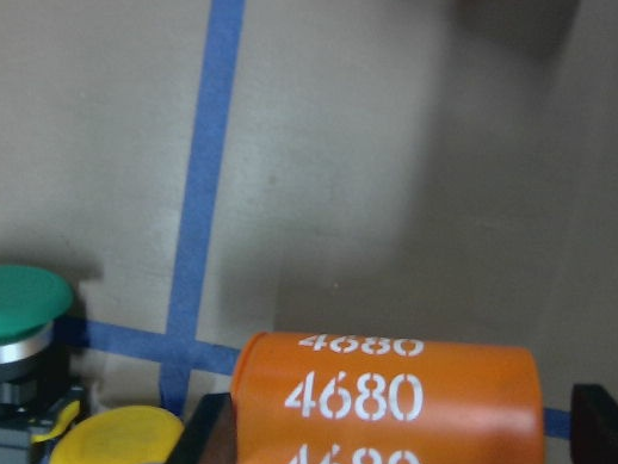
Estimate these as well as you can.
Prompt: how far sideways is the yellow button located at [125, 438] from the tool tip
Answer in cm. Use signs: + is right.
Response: -8.2

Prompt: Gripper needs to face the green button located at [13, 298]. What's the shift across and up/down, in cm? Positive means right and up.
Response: [-10.9, 3.1]

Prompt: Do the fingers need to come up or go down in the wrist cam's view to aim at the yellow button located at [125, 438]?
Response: down

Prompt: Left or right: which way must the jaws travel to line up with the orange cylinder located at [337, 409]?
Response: left

